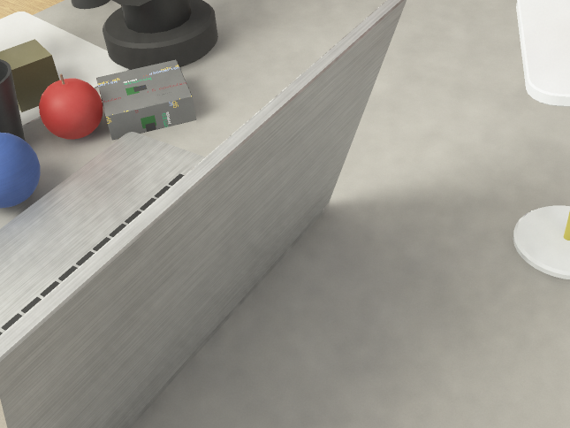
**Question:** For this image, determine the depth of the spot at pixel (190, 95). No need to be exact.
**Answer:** It's roughly 72 centimetres from the lens.

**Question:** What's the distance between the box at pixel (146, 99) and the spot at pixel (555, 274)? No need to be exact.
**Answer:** Best guess: 41 centimetres.

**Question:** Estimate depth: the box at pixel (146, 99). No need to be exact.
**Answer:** Roughly 72 centimetres from the viewpoint.

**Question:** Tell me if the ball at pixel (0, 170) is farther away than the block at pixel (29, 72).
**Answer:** No.

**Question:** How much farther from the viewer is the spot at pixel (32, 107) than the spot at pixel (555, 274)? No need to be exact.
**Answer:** 23 centimetres, approximately.

